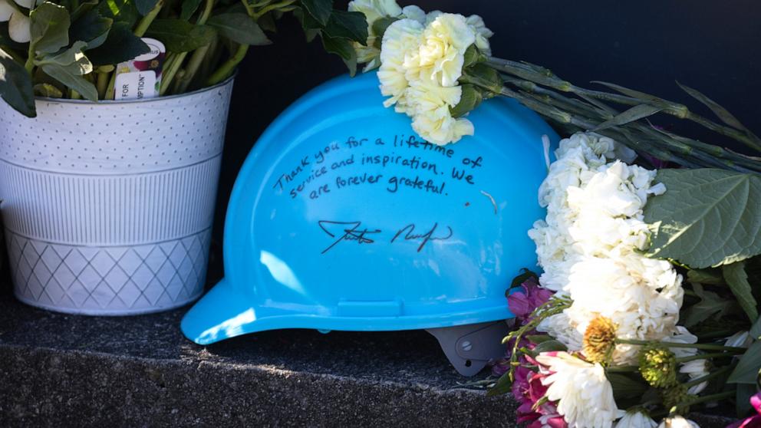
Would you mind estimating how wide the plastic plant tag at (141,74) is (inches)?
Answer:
roughly 1.4 inches
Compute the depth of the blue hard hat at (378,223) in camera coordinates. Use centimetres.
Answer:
113.7 centimetres from the camera.
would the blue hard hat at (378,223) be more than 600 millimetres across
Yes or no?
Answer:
No
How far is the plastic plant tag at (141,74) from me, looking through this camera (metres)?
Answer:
Maybe 1.166 metres.
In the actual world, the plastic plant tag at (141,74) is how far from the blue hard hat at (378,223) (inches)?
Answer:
Close to 8.9 inches.
